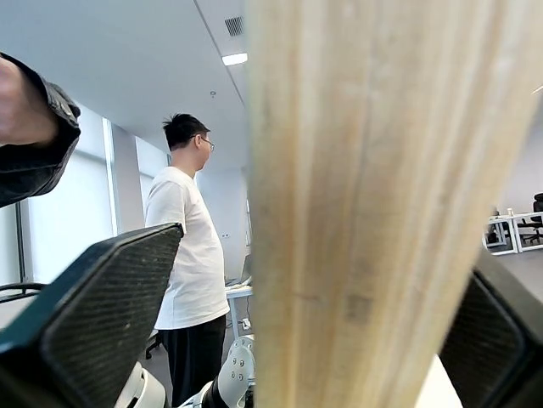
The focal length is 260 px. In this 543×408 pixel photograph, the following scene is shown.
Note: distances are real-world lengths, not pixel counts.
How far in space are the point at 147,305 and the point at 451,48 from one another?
10.0 cm

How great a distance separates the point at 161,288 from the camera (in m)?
0.083

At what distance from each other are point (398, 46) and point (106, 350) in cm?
9.0

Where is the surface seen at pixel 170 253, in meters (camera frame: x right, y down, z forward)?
(-0.037, 0.013, 0.087)

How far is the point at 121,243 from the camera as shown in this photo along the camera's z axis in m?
0.064

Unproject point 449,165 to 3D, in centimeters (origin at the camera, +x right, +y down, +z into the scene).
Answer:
(3.6, -1.1, 5.5)

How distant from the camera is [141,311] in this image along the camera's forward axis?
71 millimetres

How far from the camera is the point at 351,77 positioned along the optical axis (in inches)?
2.22

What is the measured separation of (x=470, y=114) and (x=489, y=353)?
0.050 meters

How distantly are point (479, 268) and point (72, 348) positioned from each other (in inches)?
3.39

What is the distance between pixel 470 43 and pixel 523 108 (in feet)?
0.059

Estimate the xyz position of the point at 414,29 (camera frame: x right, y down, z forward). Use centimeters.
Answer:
(2.7, -3.7, 5.1)

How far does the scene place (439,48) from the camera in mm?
57

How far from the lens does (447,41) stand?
0.178ft

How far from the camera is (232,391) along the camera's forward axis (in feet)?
0.901

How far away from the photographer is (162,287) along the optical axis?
0.084 metres

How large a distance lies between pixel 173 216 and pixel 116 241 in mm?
1041

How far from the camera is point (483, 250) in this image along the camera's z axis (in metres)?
0.061
